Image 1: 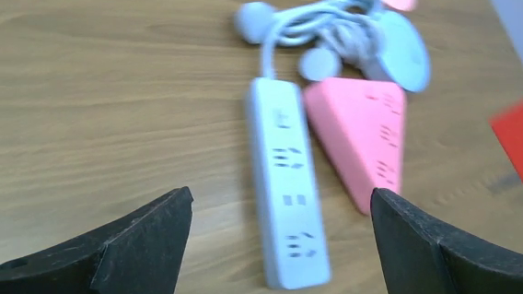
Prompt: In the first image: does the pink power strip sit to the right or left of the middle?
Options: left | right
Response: right

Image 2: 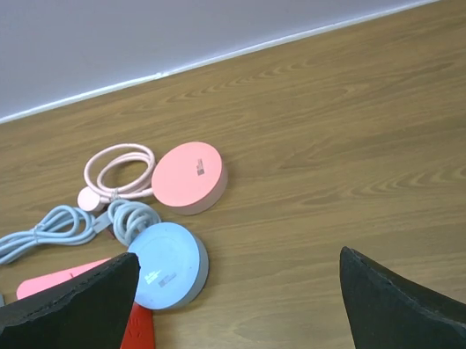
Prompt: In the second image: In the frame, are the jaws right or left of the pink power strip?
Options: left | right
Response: right

